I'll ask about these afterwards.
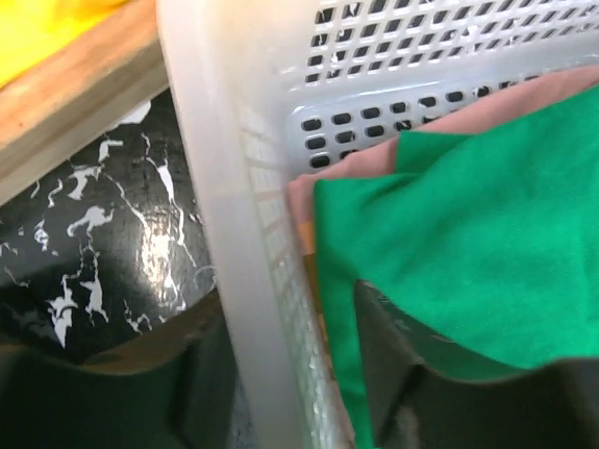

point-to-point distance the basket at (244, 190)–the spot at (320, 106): 12 centimetres.
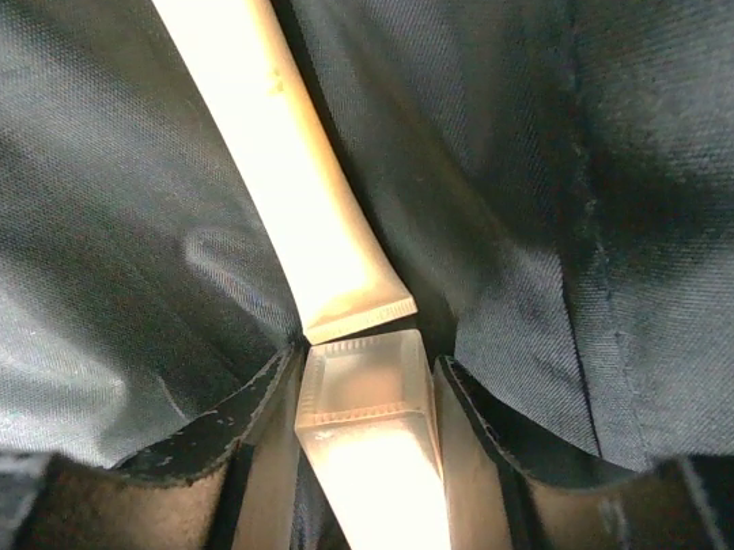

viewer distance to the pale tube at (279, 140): 12 centimetres.
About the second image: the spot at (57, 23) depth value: 10 centimetres.
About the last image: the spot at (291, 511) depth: 11 centimetres.
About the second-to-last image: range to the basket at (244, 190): 10 centimetres.
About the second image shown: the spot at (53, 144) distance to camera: 11 centimetres.
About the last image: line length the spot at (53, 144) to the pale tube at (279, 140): 5 centimetres.
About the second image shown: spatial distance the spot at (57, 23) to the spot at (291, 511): 10 centimetres.
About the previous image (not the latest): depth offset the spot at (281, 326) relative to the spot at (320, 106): -11 centimetres.
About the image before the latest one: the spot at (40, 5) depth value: 14 centimetres.
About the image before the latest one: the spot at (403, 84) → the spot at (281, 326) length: 16 centimetres.
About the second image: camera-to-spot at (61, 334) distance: 13 centimetres.
